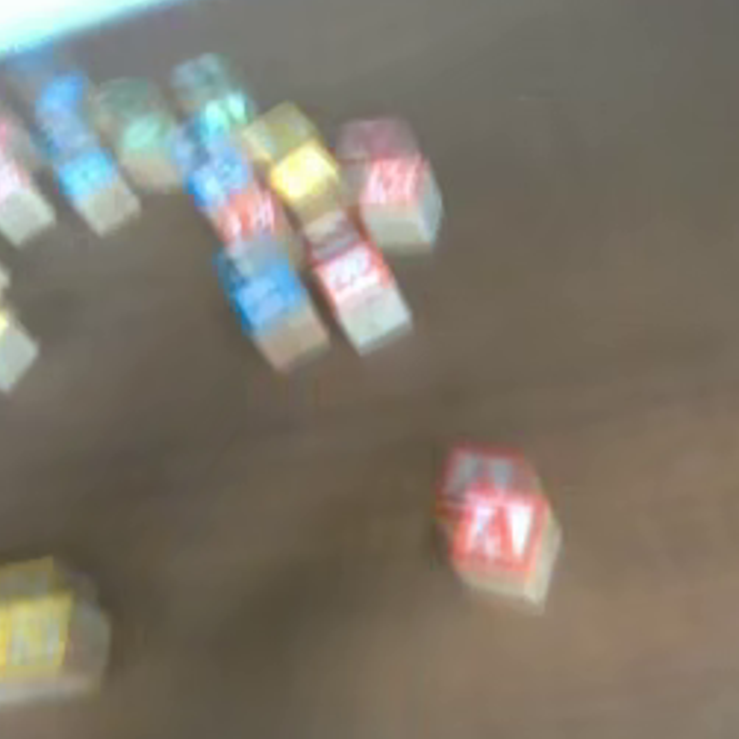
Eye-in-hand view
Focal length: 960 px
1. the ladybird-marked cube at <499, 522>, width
0.047 m.
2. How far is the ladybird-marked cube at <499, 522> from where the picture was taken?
0.342 m.
